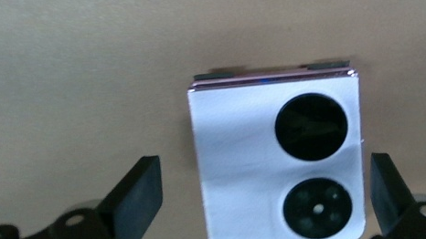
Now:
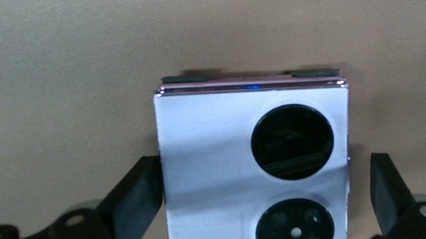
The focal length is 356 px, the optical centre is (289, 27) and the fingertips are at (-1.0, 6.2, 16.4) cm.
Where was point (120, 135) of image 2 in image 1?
[158, 129]
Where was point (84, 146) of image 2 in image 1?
[127, 140]
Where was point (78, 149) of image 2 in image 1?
[122, 142]
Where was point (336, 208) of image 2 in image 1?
[353, 186]
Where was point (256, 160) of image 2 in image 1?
[280, 144]
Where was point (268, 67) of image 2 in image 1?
[286, 62]
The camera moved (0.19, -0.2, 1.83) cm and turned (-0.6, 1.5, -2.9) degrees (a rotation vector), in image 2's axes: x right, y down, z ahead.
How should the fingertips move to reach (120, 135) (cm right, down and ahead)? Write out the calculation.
In image 1: (158, 129)
Lens distortion: small
Corrected for the turn = (158, 129) rotated by (0.6, -1.5, 2.9) degrees = (143, 119)
Shift in x = 143 - 120 = 23 px
Pixels from centre = 143 - 289 = -146 px
Depth = (focal length * move right - pixels from centre * move ahead) / shift = (356 * 0.19 - (-146) * 1.83) / 23 = (67.64 - (-267.18)) / 23 = 334.82 / 23 = 14.6 cm
Right of the camera = (x - centre x) * depth / focal length = (120 - 289) * 14.6 / 356 = -6.9 cm
Down from the camera = (y - centre y) * depth / focal length = (135 - 27) * 14.6 / 356 = 4.4 cm
From the fingertips = (right, down, depth) - fingertips = (-6.9, 4.4, 14.6) - (-1.0, 6.2, 16.4) = (-5.9, -1.8, -1.8) cm
Would closing now pinch that exact spot? no
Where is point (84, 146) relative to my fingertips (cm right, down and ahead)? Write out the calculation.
In image 1: (127, 140)
Lens distortion: small
Corrected for the turn = (127, 140) rotated by (0.6, -1.5, 2.9) degrees = (111, 129)
Shift in x = 111 - 84 = 27 px
Pixels from centre = 111 - 289 = -178 px
Depth = (focal length * move right - pixels from centre * move ahead) / shift = (356 * 0.19 - (-178) * 1.83) / 27 = (67.64 - (-325.74)) / 27 = 393.38 / 27 = 14.6 cm
Right of the camera = (x - centre x) * depth / focal length = (84 - 289) * 14.6 / 356 = -8.4 cm
Down from the camera = (y - centre y) * depth / focal length = (146 - 27) * 14.6 / 356 = 4.9 cm
From the fingertips = (right, down, depth) - fingertips = (-8.4, 4.9, 14.6) - (-1.0, 6.2, 16.4) = (-7.4, -1.3, -1.8) cm
Would closing now pinch that exact spot? no
